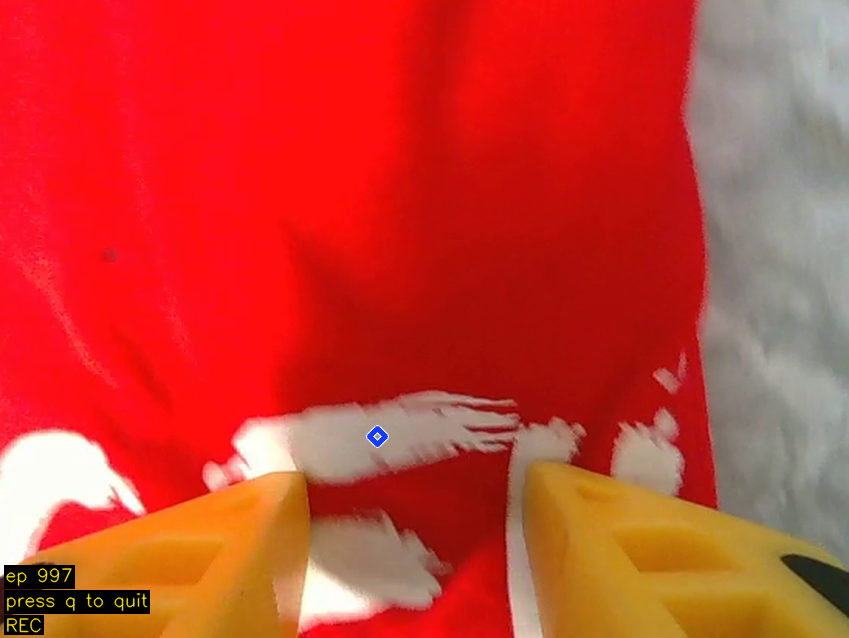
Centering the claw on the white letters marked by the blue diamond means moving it 0.006 m to the left and 0.008 m up.
